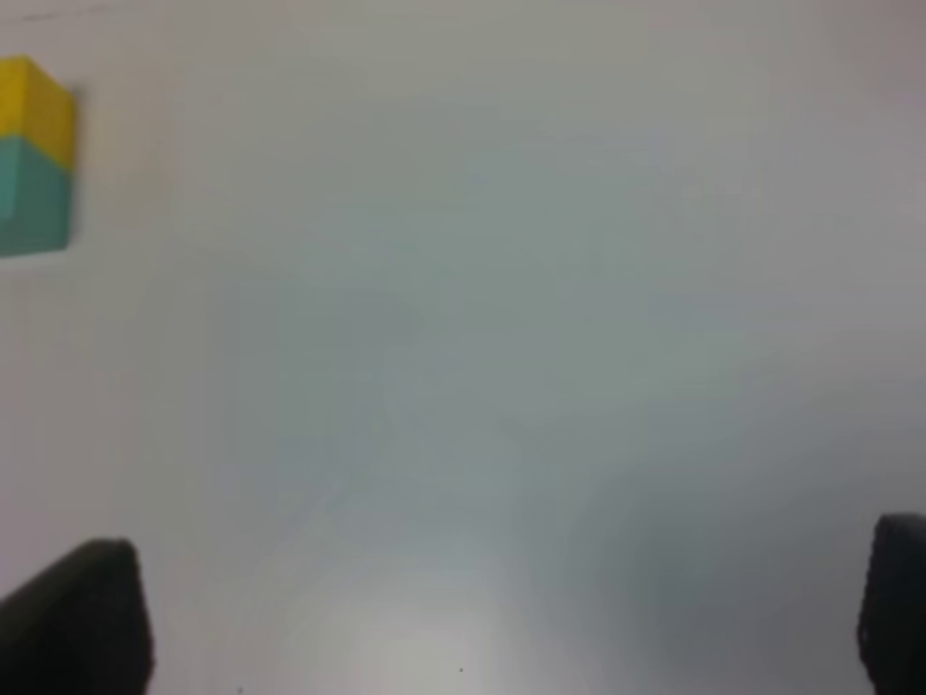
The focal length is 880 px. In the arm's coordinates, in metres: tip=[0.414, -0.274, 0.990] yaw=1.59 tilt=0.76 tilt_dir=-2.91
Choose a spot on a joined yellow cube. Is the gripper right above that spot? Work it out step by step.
Joined yellow cube: pixel (39, 102)
Spot straight below the gripper: (572, 631)
Offset right in the image ≈ -0.224 m
Offset up in the image ≈ 0.228 m
Image right, in the arm's axes = (cos(yaw), sin(yaw)) = (cos(1.59), sin(1.59)) = (-0.019, 1.000)
Image up, in the arm's axes = (-sin(yaw), cos(yaw)) = (-1.000, -0.019)
Move = offset right * image right + offset up * image up = -0.224 * (-0.019, 1.000) + 0.228 * (-1.000, -0.019) = (-0.224, -0.228) m
Target = tip + move = (0.414, -0.274) + (-0.224, -0.228) = (0.190, -0.502) m
Length of the move = sqrt((-0.224)^2 + (-0.228)^2) = 0.320 m
Lined up (within 0.02 m)? 0.320 >= 0.02, so no
